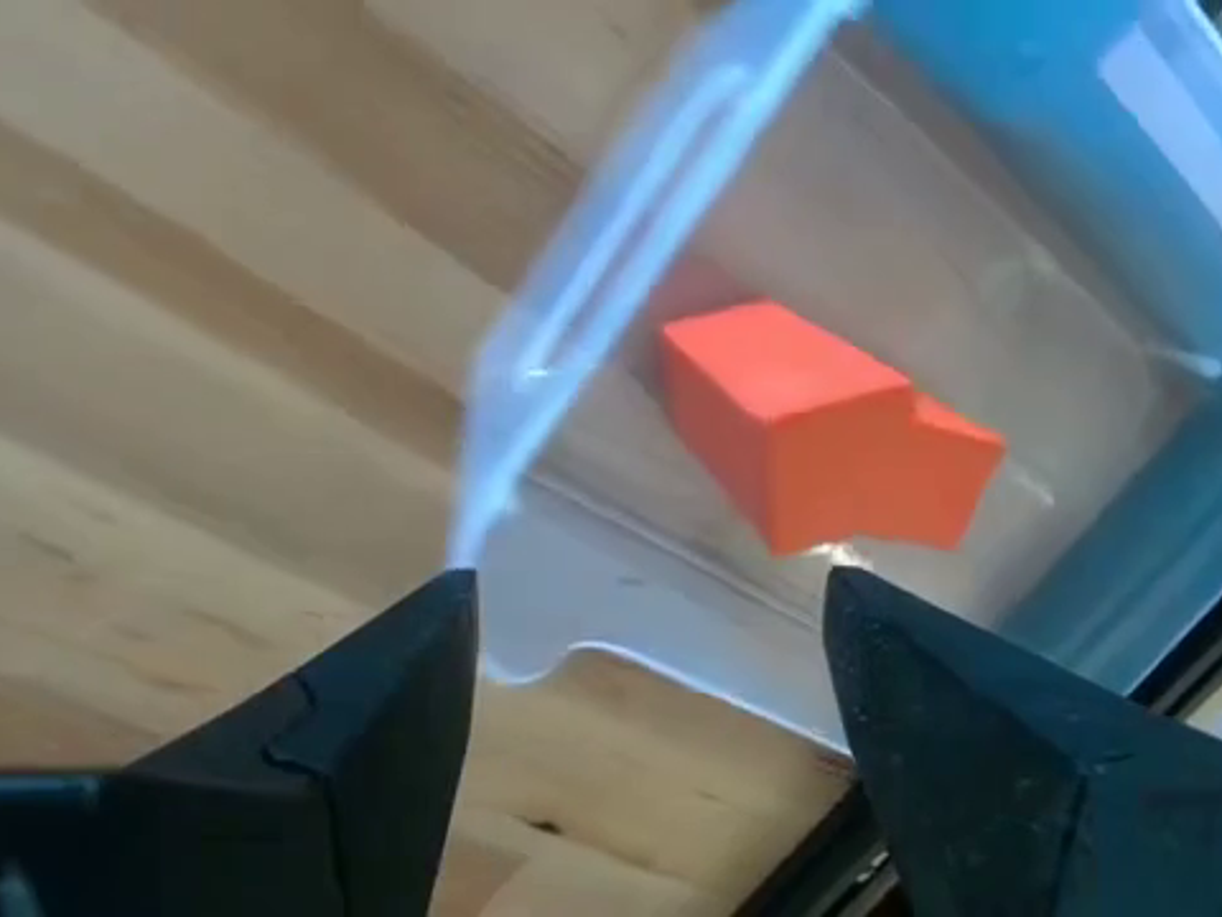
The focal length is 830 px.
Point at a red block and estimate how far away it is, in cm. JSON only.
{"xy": [823, 421], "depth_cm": 14.8}
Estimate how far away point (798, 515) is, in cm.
15.5
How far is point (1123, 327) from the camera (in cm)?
23.5
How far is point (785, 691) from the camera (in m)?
0.264
